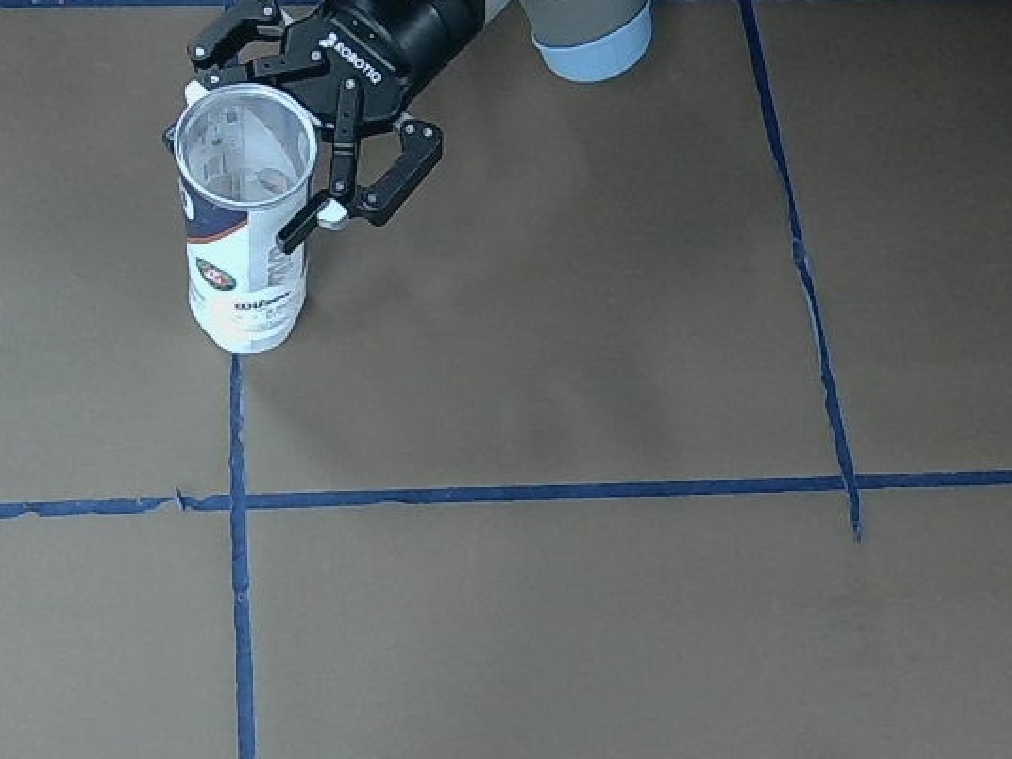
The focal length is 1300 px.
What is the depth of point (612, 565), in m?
0.830
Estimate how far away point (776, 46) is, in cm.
100.7
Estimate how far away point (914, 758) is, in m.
0.785
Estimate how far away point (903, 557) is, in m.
0.841
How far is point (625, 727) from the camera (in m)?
0.788
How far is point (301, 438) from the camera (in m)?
0.851
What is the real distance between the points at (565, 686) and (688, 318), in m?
0.274
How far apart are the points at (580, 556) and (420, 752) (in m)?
0.161
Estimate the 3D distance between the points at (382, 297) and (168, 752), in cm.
32.9
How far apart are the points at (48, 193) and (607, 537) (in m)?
0.448
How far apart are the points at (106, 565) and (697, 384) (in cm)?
41.0
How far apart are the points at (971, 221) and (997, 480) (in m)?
0.197
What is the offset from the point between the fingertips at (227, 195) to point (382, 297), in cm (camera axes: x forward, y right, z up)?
18.2, 9.3, -4.9
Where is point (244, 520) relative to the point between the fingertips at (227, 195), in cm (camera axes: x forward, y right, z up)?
11.3, 0.2, -19.3
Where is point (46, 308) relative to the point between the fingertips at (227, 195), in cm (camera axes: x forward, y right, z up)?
16.9, -13.6, -5.7
